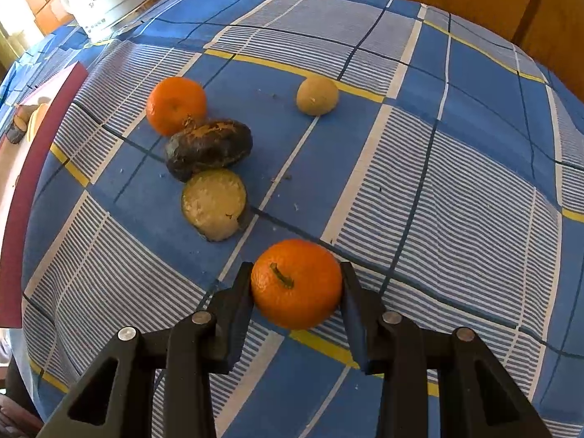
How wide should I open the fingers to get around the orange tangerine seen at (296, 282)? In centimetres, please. I'd put it at 3.7 centimetres.
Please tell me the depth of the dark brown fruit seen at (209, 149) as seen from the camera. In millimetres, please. The camera is 110 millimetres from the dark brown fruit seen at (209, 149).
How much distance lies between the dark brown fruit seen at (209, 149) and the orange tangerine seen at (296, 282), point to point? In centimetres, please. roughly 7.0 centimetres
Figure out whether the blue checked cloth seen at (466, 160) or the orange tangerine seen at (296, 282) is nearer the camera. The orange tangerine is nearer.
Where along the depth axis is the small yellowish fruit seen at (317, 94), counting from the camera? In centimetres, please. 14.9 centimetres from the camera.
